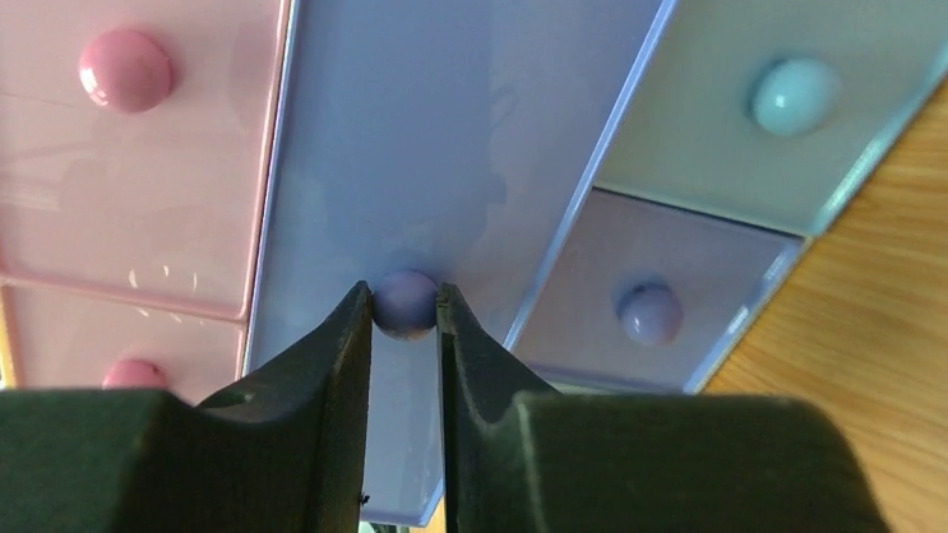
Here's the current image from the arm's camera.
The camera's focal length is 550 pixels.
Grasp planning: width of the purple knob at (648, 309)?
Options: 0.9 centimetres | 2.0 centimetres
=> 2.0 centimetres
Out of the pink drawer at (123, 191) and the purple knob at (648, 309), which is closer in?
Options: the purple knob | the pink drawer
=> the pink drawer
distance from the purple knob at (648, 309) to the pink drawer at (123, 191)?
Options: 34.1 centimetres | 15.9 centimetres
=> 15.9 centimetres
